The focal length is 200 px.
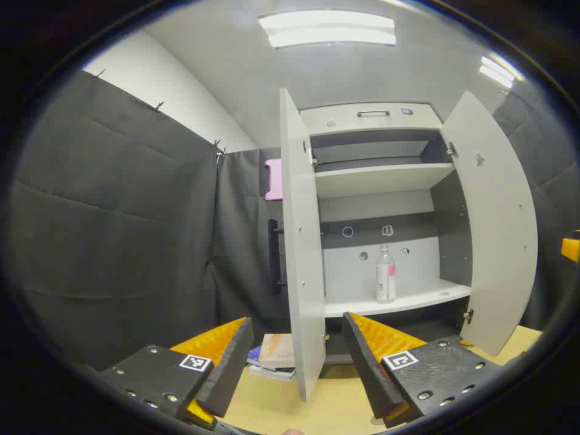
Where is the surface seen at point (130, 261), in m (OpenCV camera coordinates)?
(-0.671, 0.204, 0.585)

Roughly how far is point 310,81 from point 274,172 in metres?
1.474

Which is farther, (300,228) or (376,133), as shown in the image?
(376,133)

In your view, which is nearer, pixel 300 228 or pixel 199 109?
pixel 300 228

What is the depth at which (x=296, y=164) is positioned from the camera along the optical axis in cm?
33.7

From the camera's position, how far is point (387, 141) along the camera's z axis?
0.601 meters

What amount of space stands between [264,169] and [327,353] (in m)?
1.194

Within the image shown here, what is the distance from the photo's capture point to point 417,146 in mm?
608

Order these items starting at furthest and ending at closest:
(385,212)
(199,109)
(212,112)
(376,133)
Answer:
1. (212,112)
2. (199,109)
3. (385,212)
4. (376,133)

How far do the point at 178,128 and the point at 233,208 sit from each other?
727mm

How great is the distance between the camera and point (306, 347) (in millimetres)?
261

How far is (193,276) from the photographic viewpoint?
892 millimetres

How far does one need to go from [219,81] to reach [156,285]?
91.72 inches

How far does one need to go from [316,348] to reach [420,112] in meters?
0.880

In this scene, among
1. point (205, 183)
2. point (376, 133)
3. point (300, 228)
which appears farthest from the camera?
point (205, 183)

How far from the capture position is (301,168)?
372 mm

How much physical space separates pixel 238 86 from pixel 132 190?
1934 mm

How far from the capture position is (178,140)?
0.976 meters

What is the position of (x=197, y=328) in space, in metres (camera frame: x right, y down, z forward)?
(-0.490, 0.662, 0.770)

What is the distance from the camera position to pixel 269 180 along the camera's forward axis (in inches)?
47.30

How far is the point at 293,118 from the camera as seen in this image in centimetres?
36.5

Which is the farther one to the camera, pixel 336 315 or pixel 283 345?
pixel 283 345

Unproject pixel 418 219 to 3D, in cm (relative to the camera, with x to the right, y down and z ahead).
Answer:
(55.0, 0.8, 69.4)
